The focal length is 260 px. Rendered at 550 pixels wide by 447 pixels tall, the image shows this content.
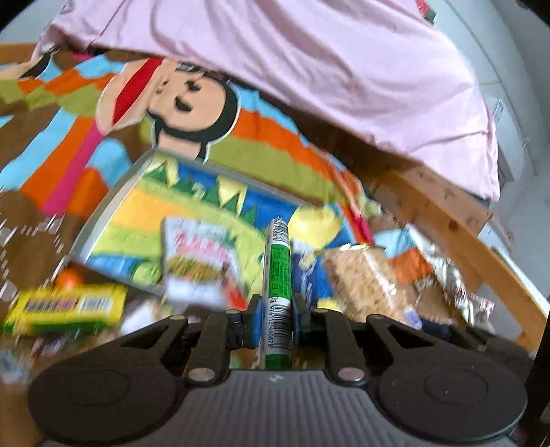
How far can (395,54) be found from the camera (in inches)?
19.91

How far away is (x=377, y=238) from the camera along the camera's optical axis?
503mm

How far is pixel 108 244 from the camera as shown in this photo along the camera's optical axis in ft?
0.787

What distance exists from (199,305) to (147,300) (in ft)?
0.164

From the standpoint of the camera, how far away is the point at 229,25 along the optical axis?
0.490 metres

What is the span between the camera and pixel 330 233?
1.471 feet

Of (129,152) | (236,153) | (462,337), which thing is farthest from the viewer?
(236,153)

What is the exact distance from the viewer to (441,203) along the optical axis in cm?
54.6

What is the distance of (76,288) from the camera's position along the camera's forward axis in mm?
159

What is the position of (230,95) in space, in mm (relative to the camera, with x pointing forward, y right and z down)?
(505, -106, -323)

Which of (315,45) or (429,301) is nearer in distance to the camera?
(429,301)

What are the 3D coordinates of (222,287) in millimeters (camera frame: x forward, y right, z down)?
(246, -54, 48)

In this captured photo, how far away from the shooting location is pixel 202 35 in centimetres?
48.4

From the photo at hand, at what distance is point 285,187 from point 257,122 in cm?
15.9

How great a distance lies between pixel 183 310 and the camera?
205 mm

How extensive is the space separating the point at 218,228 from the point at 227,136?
0.219m

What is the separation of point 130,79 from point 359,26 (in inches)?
23.30

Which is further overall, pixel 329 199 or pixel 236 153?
pixel 329 199

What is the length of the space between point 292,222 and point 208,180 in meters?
0.165

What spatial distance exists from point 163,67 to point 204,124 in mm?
194

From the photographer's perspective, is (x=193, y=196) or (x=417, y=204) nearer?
(x=193, y=196)

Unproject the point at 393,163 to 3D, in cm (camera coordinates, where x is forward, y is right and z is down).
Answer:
(69.9, 35.7, -23.1)

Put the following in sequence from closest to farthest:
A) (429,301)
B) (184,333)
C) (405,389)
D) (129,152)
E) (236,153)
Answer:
1. (405,389)
2. (184,333)
3. (129,152)
4. (429,301)
5. (236,153)
